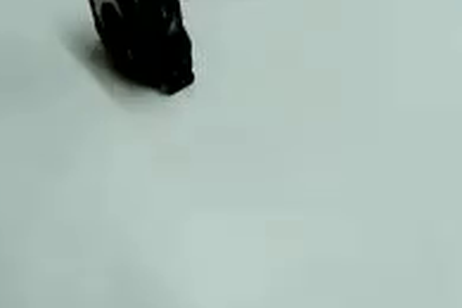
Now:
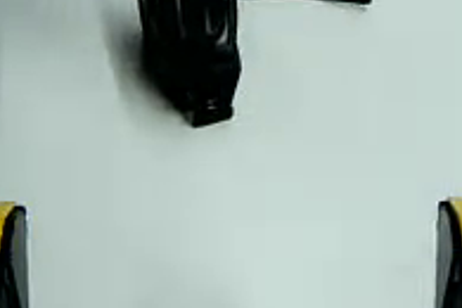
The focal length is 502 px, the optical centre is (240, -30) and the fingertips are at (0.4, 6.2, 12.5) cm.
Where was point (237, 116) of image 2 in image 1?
[199, 79]
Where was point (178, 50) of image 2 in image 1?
[141, 39]
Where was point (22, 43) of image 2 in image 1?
[3, 73]
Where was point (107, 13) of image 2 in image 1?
[66, 31]
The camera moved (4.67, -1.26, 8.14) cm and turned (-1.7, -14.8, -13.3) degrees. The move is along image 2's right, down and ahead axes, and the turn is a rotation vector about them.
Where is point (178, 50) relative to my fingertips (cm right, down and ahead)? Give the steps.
Match in image 1: (141, 39)
Lens distortion: small
Without the rotation = (141, 39) rotated by (1.7, 14.8, 13.3) degrees = (260, 14)
Shift in x = 260 - 178 = 82 px
Pixels from centre = 260 - 240 = 20 px
Depth = (focal length × move right - pixels from centre × move ahead) / shift = (502 × 4.67 - 20 × 8.14) / 82 = (2344.34 - 162.8) / 82 = 2181.54 / 82 = 26.6 cm
Right of the camera = (x - centre x) × depth / focal length = (178 - 240) × 26.6 / 502 = -3.3 cm
Down from the camera = (y - centre y) × depth / focal length = (50 - (-30)) × 26.6 / 502 = 4.2 cm
From the fingertips = (right, down, depth) - fingertips = (-3.3, 4.2, 26.6) - (0.4, 6.2, 12.5) = (-3.7, -2.0, 14.1) cm
If I closed now, would that point be between the fingertips? no
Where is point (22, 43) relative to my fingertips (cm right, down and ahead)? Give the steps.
Match in image 1: (3, 73)
Lens distortion: too large to triangulate
Estimated depth ≈ 31.2 cm
Right of the camera ≈ -14.6 cm
Down from the camera ≈ 4.9 cm
From the fingertips = (right, down, depth) - fingertips = (-14.6, 4.9, 31.2) - (0.4, 6.2, 12.5) = (-15.0, -1.3, 18.7) cm
If I closed now, would that point be between the fingertips? no
